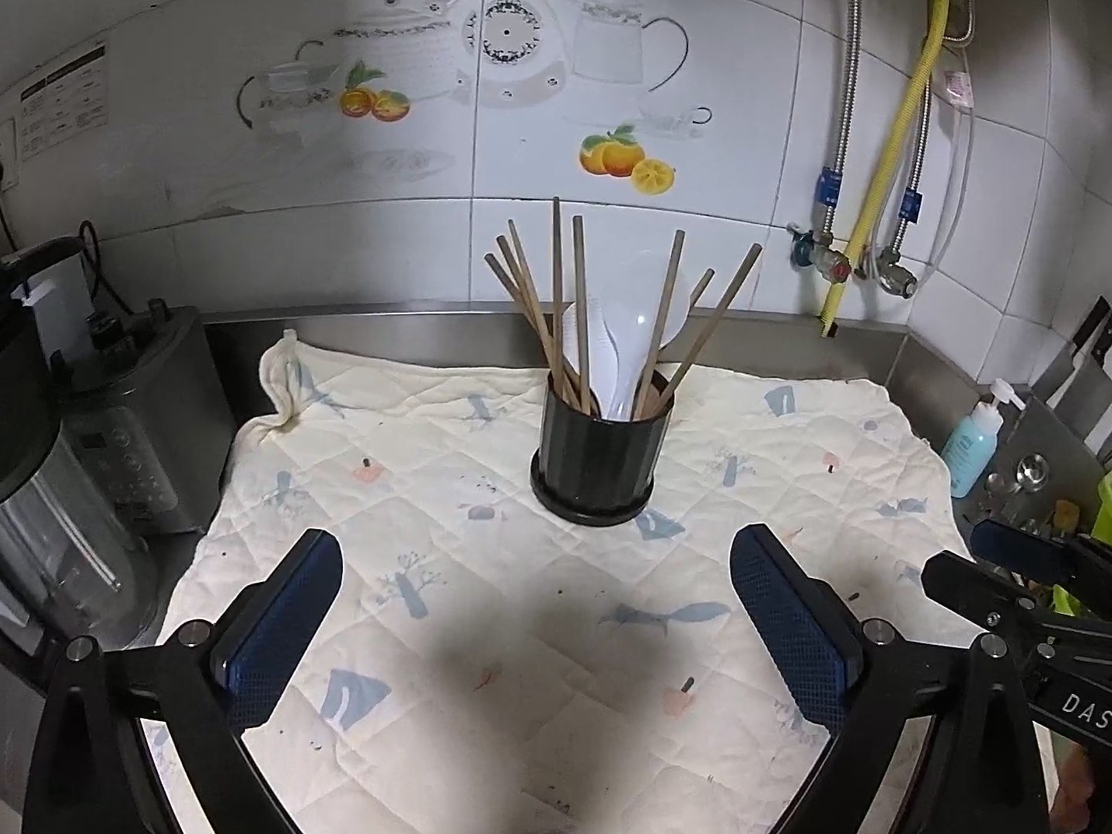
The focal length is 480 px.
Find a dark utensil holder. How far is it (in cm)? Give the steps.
Pixel: (591, 470)
Endpoints: (540, 444), (654, 466)
Apparent size = √((654 - 540)² + (466 - 444)²) = 116 px
Real size ≈ 9.4 cm
Depth = focal length × real size / apparent size = 480 × 9.4 / 116 = 38.9 cm
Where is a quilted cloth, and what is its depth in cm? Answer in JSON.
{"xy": [513, 681], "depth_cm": 27.3}
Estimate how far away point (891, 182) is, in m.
0.407
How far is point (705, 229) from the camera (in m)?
0.468
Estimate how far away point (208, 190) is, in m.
0.367
